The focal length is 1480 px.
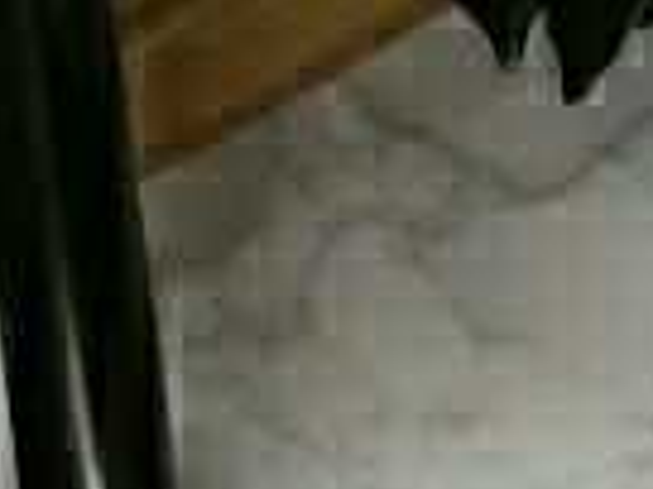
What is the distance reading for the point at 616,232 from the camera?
278mm

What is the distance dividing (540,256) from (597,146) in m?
0.02

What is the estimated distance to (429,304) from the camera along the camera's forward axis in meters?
0.28

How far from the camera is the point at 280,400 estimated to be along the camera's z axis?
282 millimetres

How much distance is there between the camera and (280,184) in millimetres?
286

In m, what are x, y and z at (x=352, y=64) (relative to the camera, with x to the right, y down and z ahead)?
(0.005, -0.034, 0.285)

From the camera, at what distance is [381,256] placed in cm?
28.3

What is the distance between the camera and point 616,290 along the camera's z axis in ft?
0.91

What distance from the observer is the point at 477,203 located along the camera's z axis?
0.28 metres

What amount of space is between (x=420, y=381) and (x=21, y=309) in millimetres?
104

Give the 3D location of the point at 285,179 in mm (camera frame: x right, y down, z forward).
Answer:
(-8, -12, 286)

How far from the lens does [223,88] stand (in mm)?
276

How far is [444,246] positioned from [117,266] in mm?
97

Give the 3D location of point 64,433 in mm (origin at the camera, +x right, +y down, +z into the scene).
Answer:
(-34, 25, 192)

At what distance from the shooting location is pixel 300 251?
0.28 metres

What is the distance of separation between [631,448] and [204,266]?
8.7 centimetres
